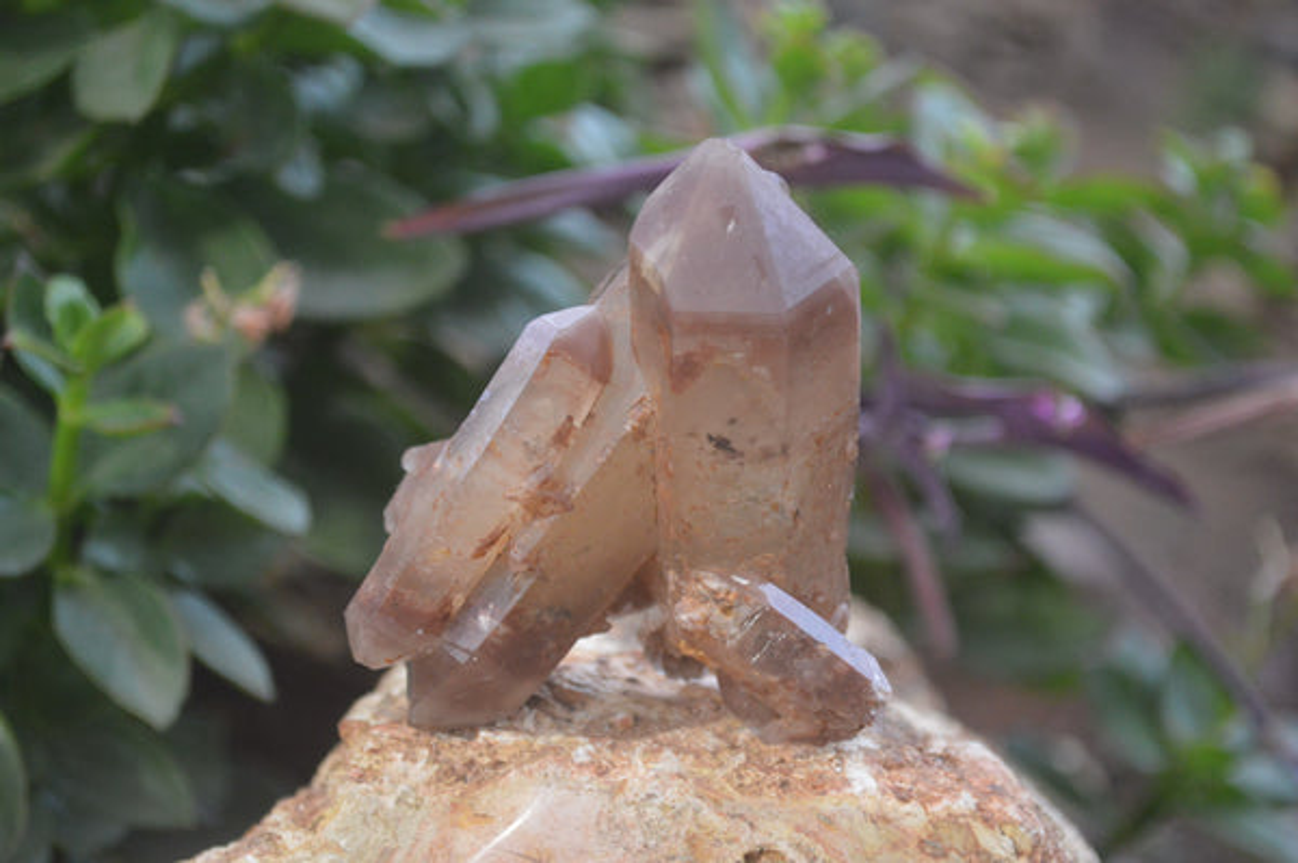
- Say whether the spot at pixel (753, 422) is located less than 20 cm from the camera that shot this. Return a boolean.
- False
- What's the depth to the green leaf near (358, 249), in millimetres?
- Roughly 513 mm.
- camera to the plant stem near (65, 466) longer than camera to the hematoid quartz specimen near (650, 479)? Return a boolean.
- True
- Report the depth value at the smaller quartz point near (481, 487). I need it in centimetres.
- I'd estimate 34.2 cm.
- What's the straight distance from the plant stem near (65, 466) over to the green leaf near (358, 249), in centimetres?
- My estimate is 12.6 cm.
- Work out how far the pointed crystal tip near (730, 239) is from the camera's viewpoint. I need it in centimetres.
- 32.7 cm or so.
